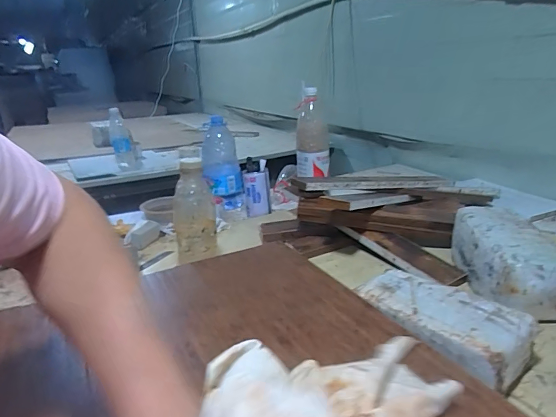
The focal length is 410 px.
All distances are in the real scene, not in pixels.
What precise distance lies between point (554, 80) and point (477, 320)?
886 mm

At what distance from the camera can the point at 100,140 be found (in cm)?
208.0

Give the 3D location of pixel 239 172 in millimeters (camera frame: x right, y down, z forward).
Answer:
(-106, -100, 1140)

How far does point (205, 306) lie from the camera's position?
0.54 metres

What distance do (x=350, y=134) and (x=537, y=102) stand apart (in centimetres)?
74.9

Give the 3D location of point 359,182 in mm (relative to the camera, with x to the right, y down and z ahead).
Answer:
(180, -56, 896)

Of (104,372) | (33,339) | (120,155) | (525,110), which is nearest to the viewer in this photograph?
(104,372)

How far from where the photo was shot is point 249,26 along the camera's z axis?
8.161ft

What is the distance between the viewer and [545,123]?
1.18 metres

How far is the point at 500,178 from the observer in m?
1.21

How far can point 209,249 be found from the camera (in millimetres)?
744

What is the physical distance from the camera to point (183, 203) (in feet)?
2.37

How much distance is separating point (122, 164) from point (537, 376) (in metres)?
1.51

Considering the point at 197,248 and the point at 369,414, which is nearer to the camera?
the point at 369,414

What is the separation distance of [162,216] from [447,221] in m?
0.69

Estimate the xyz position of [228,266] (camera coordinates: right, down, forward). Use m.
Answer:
(-0.079, 0.093, 0.659)

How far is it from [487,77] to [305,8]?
947mm

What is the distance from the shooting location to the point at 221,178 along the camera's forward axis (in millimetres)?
1106

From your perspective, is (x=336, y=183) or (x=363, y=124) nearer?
(x=336, y=183)

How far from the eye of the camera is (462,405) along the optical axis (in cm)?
37.0

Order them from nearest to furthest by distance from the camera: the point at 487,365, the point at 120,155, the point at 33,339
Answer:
the point at 487,365, the point at 33,339, the point at 120,155

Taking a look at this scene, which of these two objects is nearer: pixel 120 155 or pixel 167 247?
pixel 167 247

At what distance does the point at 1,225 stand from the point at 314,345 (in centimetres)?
32.3
